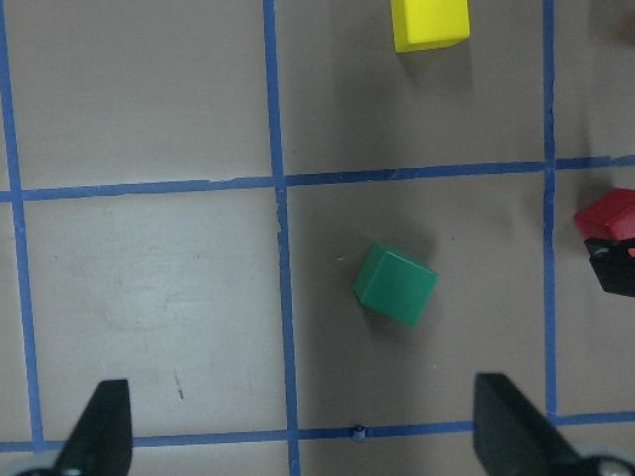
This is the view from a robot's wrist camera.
To be level with the block at (x=430, y=10), the gripper must still advance 30.4 centimetres.
Centering the claw on the block at (x=430, y=10) means moving it 12.3 centimetres to the right and 16.2 centimetres up.
